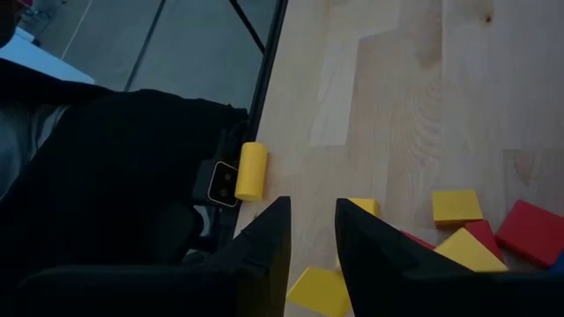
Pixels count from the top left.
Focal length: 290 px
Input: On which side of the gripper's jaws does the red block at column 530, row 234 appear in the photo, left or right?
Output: right
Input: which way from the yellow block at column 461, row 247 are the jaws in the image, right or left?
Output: left
